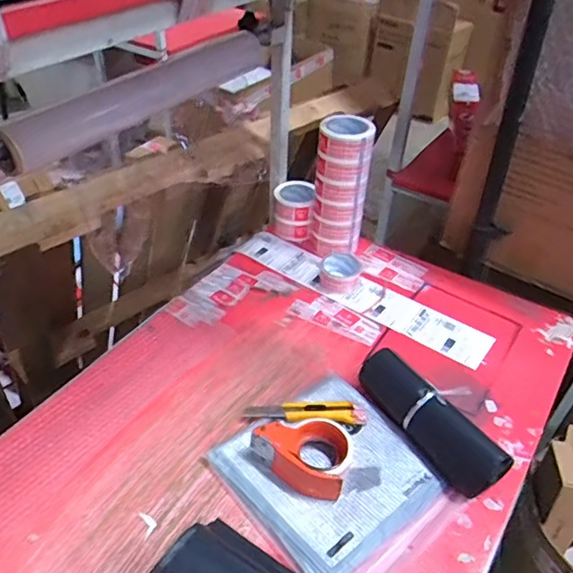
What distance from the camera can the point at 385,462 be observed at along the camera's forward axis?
2.630 feet

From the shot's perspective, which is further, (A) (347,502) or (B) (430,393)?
(B) (430,393)

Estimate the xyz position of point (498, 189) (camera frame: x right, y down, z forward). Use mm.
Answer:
(422, -192, 1081)

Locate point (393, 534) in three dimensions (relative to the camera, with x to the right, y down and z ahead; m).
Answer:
(0.147, 0.341, 0.720)

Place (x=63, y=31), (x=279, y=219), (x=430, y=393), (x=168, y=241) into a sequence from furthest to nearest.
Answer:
1. (x=168, y=241)
2. (x=279, y=219)
3. (x=430, y=393)
4. (x=63, y=31)

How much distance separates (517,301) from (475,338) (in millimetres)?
144

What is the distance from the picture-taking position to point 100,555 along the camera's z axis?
684 millimetres

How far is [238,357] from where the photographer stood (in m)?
0.982

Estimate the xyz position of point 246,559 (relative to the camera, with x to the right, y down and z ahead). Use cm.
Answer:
(-5.1, 35.2, 67.0)

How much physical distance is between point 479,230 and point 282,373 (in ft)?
1.778

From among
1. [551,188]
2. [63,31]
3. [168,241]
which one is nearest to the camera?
[63,31]

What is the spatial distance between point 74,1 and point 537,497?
1.063 meters

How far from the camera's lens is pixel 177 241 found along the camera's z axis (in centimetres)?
144.5

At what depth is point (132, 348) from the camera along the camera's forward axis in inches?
38.40

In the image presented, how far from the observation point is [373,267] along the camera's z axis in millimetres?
1195

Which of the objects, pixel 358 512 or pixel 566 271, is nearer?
pixel 358 512

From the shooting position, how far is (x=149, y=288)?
5.254ft

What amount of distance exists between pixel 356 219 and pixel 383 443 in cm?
51.5

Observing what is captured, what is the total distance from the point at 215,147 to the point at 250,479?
68.3 cm

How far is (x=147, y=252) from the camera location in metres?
1.402

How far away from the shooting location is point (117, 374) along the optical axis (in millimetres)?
924

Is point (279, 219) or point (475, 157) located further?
point (279, 219)

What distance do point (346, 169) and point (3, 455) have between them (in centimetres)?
78.1
